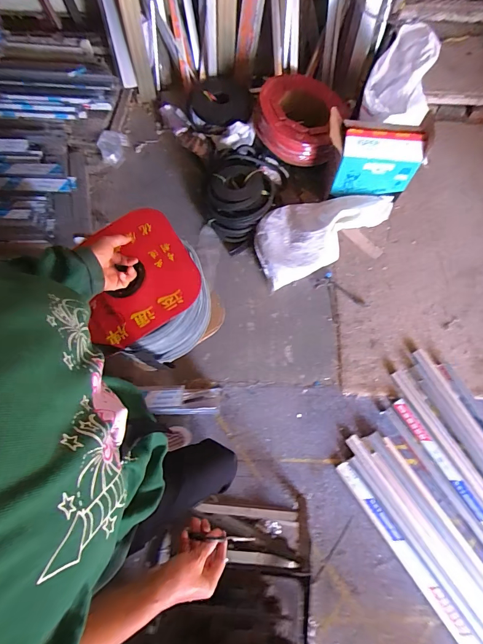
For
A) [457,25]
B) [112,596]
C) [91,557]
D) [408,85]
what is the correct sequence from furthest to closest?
[457,25]
[408,85]
[112,596]
[91,557]

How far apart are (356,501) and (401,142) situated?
1.507m

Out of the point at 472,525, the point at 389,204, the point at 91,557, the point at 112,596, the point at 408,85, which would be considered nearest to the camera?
the point at 91,557

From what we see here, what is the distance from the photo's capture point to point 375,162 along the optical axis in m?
1.532

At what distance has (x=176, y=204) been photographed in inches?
72.76

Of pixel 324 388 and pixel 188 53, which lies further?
pixel 188 53

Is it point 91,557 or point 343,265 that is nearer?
point 91,557

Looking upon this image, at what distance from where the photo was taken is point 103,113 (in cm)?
186.8

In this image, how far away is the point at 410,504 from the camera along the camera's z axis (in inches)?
54.13

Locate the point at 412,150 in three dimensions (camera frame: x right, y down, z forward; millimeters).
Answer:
(733, -738, 1479)

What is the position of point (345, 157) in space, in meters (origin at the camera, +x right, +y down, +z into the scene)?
(0.454, -0.724, 1.510)

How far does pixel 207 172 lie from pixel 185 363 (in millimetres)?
1030

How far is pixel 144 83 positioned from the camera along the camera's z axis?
2174 millimetres

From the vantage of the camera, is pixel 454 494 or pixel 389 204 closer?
pixel 454 494

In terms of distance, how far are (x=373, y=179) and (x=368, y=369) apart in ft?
2.935

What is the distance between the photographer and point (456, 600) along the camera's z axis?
49.18 inches

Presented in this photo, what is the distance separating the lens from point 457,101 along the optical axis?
194.4 centimetres

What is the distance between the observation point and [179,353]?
2.703 feet

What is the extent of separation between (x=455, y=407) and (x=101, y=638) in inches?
59.33

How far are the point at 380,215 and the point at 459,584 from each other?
1575mm

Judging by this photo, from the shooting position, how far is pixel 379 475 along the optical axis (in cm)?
138.8

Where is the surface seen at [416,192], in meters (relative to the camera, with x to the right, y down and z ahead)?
(0.921, -0.679, 1.807)

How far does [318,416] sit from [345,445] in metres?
0.155
